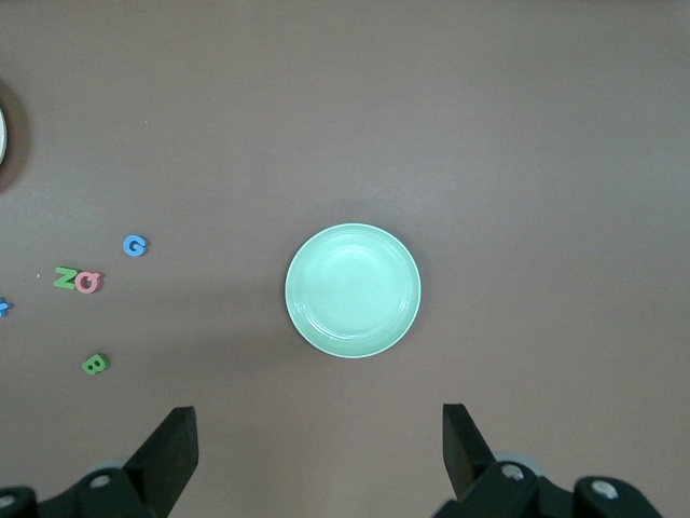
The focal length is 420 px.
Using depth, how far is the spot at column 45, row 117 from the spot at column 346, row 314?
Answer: 52.3 cm.
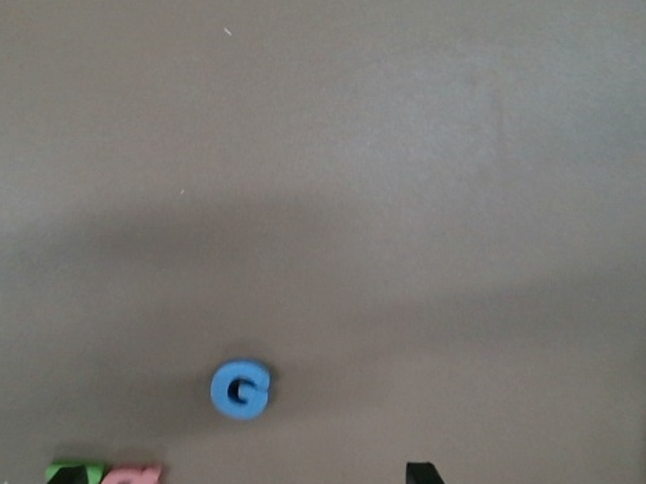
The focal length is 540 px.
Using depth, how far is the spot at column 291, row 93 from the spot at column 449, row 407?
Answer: 18.5 cm.
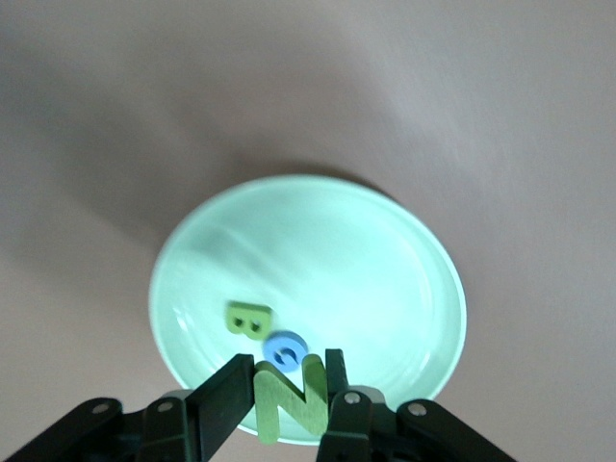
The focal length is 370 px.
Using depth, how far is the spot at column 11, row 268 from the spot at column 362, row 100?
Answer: 26.5 cm.
